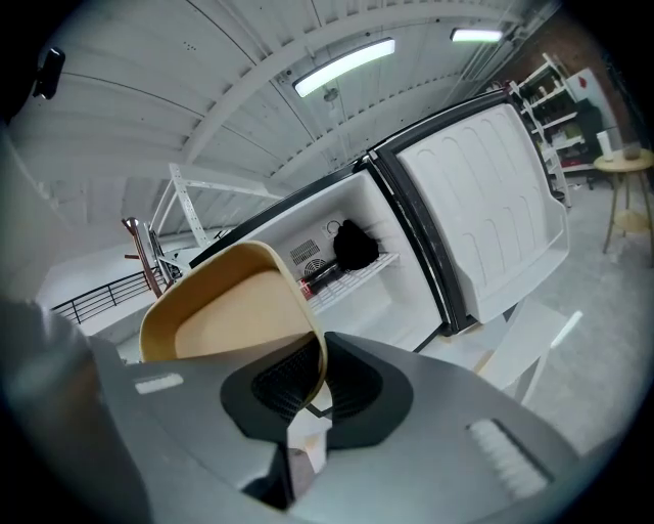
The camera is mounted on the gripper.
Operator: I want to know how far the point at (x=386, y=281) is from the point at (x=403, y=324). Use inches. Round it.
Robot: 6 in
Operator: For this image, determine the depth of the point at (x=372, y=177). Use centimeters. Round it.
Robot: 29 cm
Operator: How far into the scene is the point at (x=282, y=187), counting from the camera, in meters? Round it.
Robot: 3.37 m
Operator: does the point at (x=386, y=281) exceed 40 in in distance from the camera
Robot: no
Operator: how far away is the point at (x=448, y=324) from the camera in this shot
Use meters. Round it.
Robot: 0.32 m
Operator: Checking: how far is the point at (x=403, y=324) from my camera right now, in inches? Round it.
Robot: 16 in
